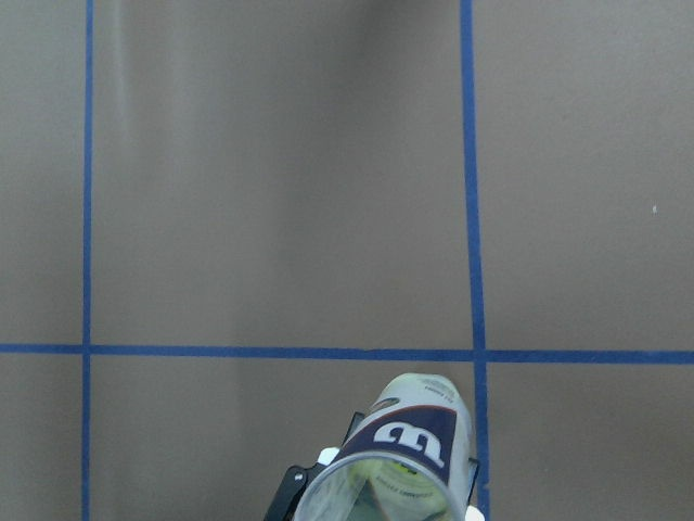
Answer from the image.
The actual distance between point (279, 308) and point (274, 220) is close to eight centimetres.
In this image, the depth of point (274, 220) is roughly forty-six centimetres.
Comparing point (47, 329) and point (286, 446), the smaller distance from the camera belongs to point (286, 446).
A string stretched from point (286, 446) to point (111, 190) would measure thirty-one centimetres.
The segment joining point (87, 413) and point (177, 401) has a length of ten centimetres.
Point (87, 413) lies at roughly forty-nine centimetres from the camera.
